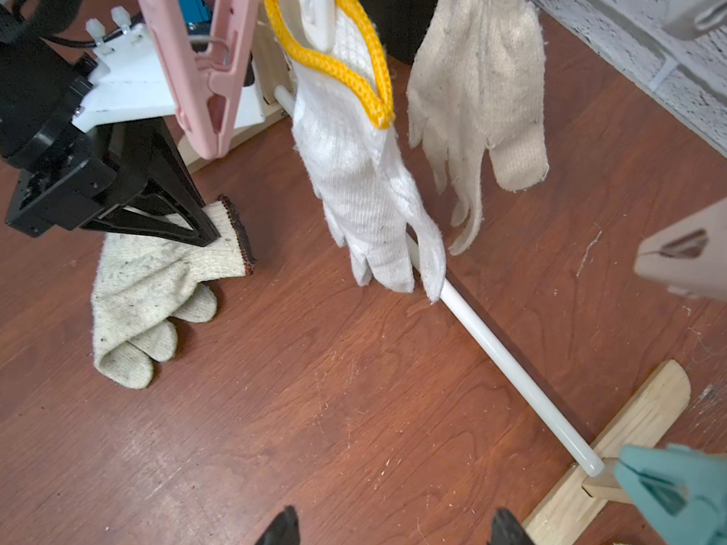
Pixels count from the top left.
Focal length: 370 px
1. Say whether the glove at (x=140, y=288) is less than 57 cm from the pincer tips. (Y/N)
Y
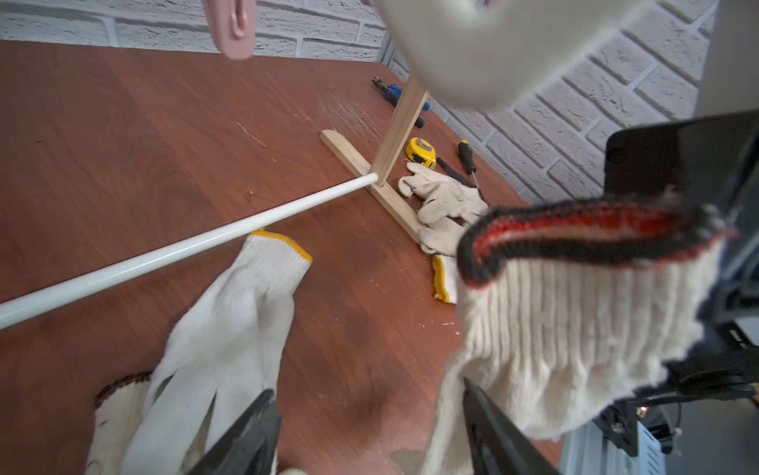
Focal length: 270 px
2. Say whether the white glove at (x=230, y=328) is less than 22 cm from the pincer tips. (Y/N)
Y
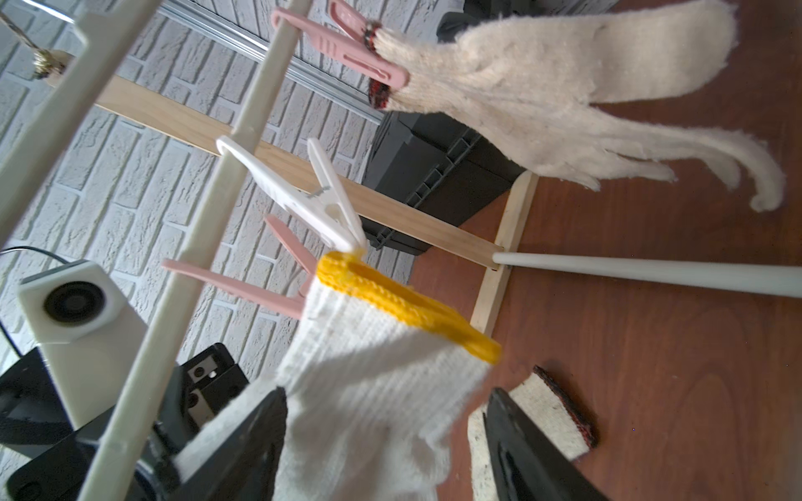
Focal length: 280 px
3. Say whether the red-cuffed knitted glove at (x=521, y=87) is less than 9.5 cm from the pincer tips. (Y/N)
N
